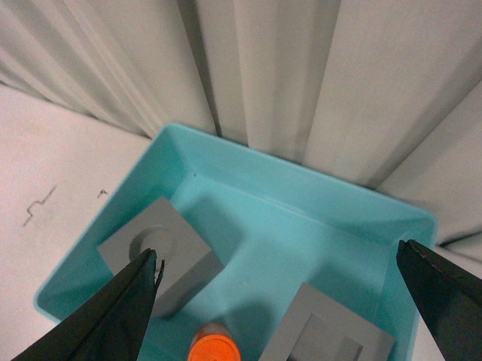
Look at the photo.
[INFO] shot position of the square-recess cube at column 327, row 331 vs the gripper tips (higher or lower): lower
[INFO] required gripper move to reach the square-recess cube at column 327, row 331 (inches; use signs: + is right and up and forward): (2.7, -7.1, 3.6)
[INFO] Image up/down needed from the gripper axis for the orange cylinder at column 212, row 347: down
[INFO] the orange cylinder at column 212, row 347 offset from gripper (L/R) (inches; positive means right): -1.3
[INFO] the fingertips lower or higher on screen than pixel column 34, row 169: lower
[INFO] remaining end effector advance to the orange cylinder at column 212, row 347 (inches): 3.2
